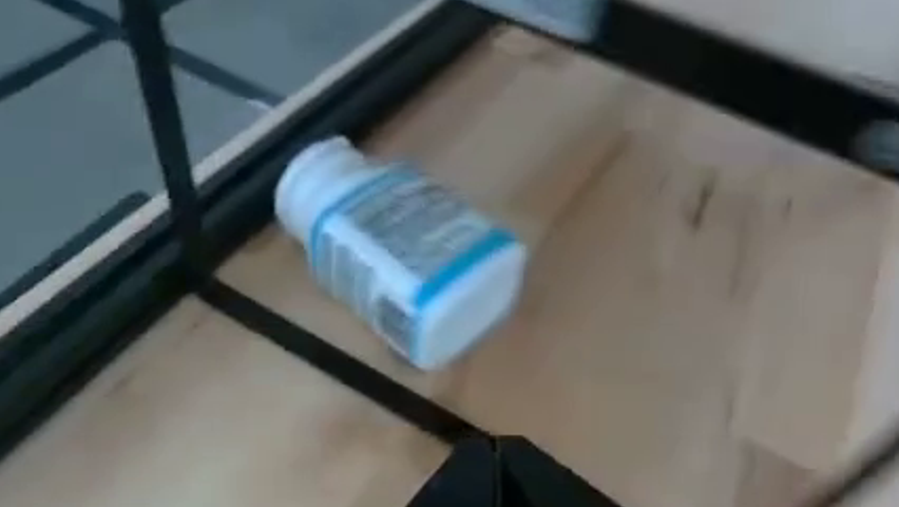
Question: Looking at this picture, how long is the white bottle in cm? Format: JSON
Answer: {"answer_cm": 9.3}

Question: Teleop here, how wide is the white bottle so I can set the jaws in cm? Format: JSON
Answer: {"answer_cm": 5.2}

